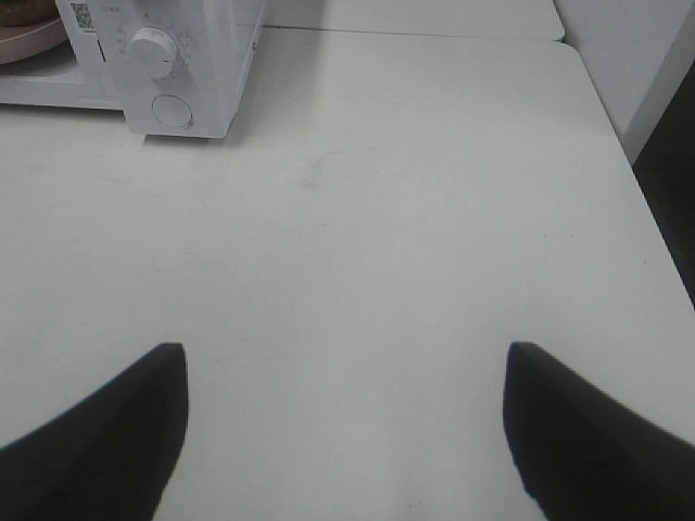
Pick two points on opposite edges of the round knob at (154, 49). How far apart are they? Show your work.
Physical span ≈ 3.1 cm
Edges: (141, 63), (168, 36)
Span in the image = √((168 − 141)² + (63 − 36)²) = 38 px
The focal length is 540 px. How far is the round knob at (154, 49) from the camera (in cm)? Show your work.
Distance = focal length × physical span ÷ span in the image = 540 × 3.1 ÷ 38 = 44.1 cm
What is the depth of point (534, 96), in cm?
61.2
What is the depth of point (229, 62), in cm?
51.5
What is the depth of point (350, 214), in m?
0.485
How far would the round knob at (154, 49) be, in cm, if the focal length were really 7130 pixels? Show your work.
Distance = focal length × physical span ÷ span in the image = 7130 × 3.1 ÷ 38 = 581.7 cm
